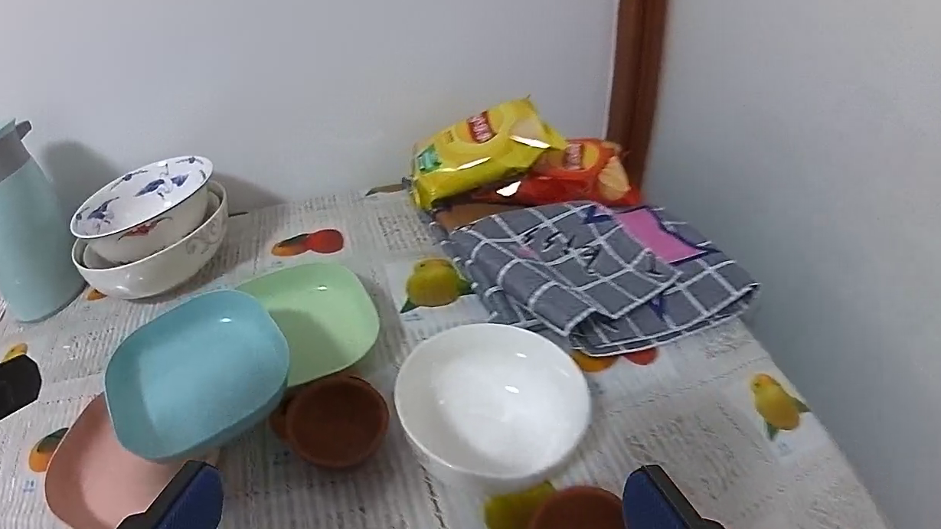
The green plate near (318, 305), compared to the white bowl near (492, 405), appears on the left side in the image.
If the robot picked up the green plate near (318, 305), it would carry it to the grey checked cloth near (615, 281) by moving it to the right in the frame.
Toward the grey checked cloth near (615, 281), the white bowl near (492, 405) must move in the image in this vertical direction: up.
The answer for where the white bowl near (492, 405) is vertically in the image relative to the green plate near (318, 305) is down.
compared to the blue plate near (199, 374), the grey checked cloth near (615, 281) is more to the right in this shot.
